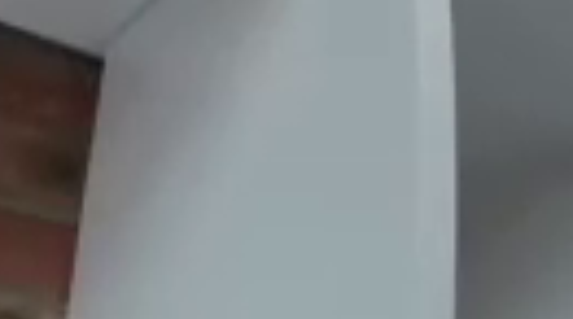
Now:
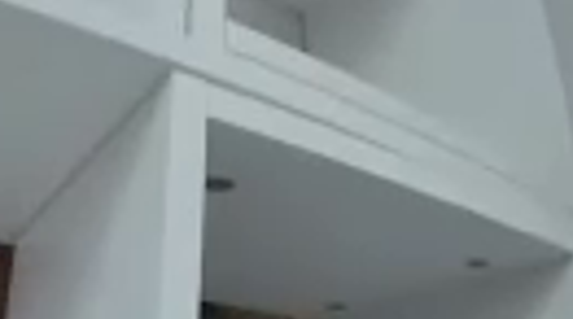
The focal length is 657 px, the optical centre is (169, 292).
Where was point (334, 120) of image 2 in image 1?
out of view
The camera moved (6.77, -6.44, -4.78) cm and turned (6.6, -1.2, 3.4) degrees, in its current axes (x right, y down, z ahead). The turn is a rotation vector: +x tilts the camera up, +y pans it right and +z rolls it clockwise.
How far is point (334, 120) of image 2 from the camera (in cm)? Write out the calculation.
Match in image 1: out of view, so can't triangulate
Depth by eye: about 27.5 cm
